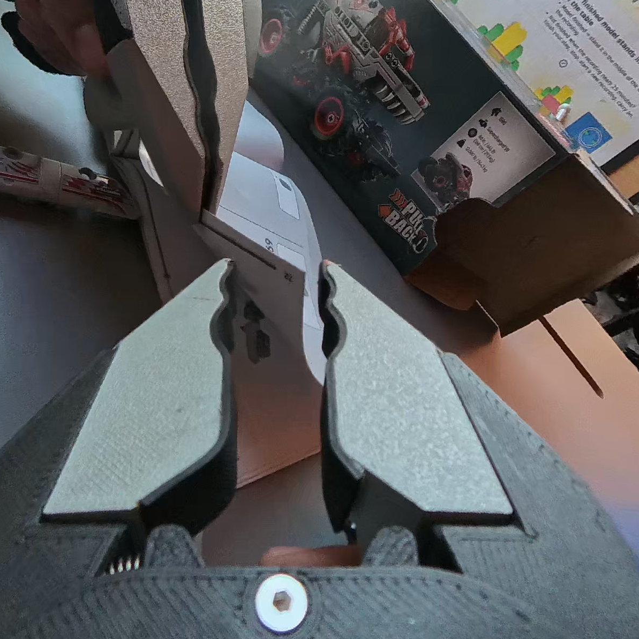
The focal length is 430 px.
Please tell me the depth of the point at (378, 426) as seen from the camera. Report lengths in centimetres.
7.9 centimetres

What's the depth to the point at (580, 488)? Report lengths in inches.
2.8 inches

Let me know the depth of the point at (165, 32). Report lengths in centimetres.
14.2 centimetres

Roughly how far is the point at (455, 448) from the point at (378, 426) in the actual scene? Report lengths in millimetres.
13 millimetres

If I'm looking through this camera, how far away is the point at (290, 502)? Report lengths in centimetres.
20.2 centimetres

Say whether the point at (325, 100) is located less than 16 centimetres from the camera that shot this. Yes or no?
no

